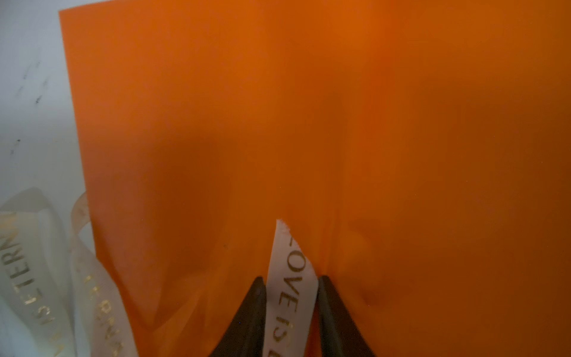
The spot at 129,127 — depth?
Approximately 11.4 centimeters.
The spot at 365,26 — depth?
Approximately 9.3 centimeters.
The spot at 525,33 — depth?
Approximately 8.3 centimeters.
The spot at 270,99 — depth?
Approximately 10.3 centimeters.
